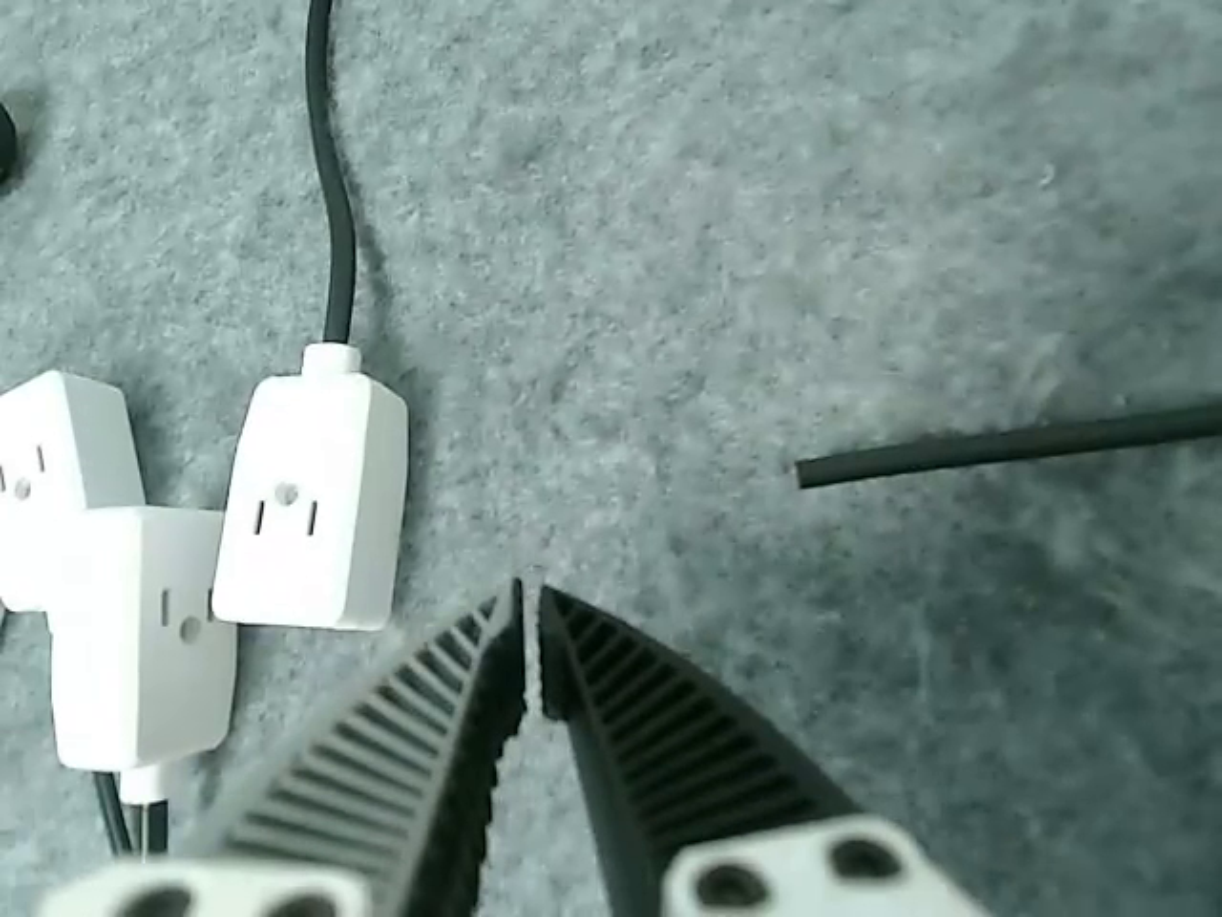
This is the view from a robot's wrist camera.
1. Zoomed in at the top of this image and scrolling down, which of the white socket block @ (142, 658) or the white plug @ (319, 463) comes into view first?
The white plug
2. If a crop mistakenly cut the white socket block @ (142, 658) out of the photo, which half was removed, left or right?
Left
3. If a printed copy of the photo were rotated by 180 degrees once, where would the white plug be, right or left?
Right
